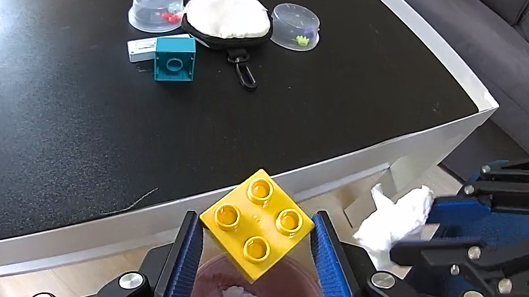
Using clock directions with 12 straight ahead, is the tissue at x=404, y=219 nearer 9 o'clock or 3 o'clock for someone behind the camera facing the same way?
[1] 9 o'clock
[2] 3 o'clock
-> [2]
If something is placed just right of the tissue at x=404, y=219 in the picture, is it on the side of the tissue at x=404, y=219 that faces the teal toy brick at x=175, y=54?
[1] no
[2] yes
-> [1]
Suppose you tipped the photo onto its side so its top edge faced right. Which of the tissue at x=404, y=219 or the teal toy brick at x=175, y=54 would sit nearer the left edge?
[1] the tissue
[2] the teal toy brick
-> [1]
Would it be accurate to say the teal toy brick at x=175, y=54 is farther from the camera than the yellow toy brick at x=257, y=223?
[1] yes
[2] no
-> [1]
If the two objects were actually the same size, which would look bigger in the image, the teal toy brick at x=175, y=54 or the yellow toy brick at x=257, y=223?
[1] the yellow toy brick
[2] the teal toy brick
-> [1]
